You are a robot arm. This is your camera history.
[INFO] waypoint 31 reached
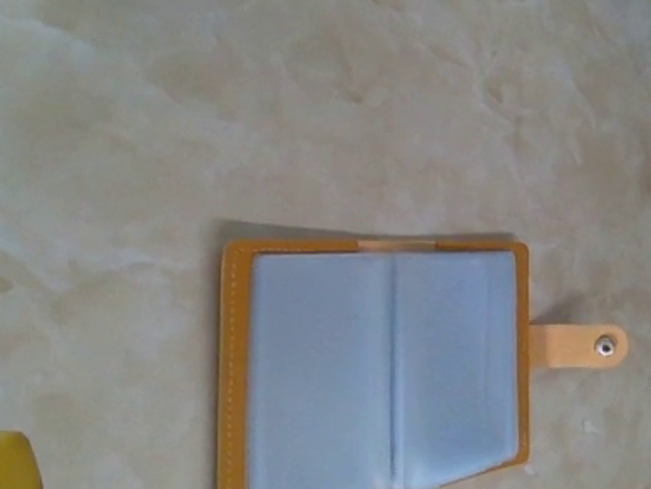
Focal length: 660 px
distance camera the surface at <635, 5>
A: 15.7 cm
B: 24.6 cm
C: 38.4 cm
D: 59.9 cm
C: 38.4 cm
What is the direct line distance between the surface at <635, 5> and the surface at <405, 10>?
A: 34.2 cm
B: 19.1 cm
B: 19.1 cm
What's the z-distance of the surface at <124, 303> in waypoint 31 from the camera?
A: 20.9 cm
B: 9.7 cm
A: 20.9 cm
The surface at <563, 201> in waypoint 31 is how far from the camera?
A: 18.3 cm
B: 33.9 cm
B: 33.9 cm
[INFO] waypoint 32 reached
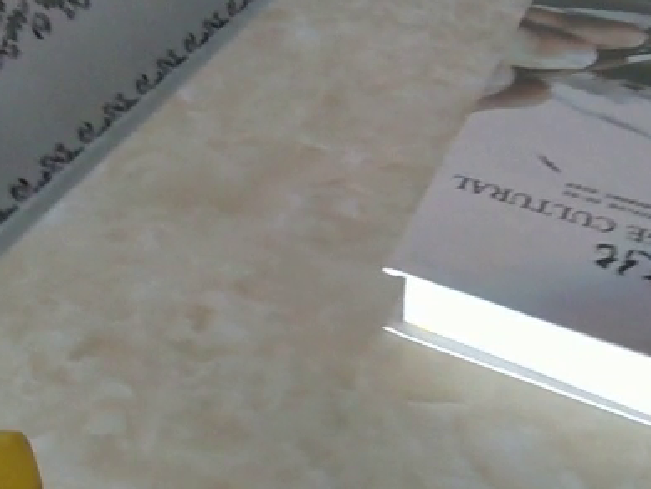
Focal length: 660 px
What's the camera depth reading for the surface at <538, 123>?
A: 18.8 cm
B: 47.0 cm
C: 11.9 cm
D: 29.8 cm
D: 29.8 cm
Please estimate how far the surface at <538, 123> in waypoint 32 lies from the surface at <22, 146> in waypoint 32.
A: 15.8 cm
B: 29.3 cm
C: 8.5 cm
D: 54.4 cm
B: 29.3 cm
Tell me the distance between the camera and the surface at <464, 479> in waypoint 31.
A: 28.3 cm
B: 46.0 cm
A: 28.3 cm
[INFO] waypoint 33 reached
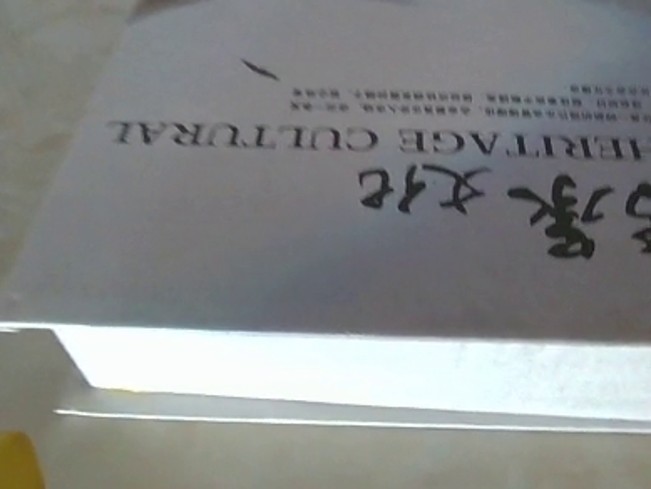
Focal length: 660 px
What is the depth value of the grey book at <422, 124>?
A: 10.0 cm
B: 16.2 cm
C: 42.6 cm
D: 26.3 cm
B: 16.2 cm
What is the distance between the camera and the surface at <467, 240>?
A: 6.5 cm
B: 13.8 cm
B: 13.8 cm
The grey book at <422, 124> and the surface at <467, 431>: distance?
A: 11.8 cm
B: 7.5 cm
B: 7.5 cm
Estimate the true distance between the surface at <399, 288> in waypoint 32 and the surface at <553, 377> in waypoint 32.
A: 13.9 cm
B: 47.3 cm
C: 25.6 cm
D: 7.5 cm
D: 7.5 cm
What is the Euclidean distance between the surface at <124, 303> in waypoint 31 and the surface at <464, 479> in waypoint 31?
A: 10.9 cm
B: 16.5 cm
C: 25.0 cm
B: 16.5 cm
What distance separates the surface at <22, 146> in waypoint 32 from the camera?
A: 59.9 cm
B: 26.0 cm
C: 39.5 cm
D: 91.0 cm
C: 39.5 cm
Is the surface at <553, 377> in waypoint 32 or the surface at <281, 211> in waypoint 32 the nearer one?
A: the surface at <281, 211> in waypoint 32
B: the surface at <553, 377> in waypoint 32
B: the surface at <553, 377> in waypoint 32
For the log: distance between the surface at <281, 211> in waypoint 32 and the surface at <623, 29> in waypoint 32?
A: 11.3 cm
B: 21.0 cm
B: 21.0 cm
